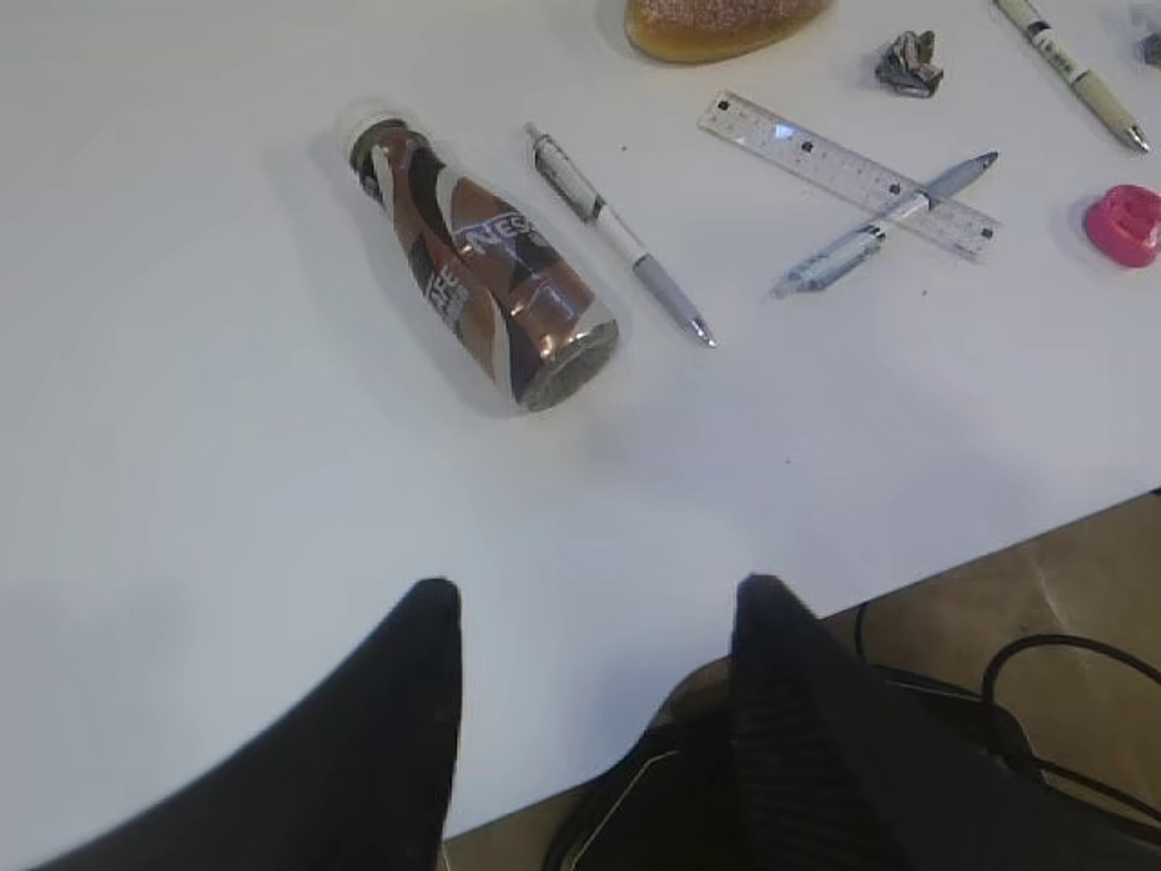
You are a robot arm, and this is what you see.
Operator: check: width of the coffee bottle < 100 mm? (Y/N)
Robot: Y
Operator: Can you estimate how long the coffee bottle is in millimetres? Leave out the unit.
Robot: 160
Operator: What distance separates the sugar-dusted golden bread roll from the camera in millimetres? Leave out the unit.
Robot: 453
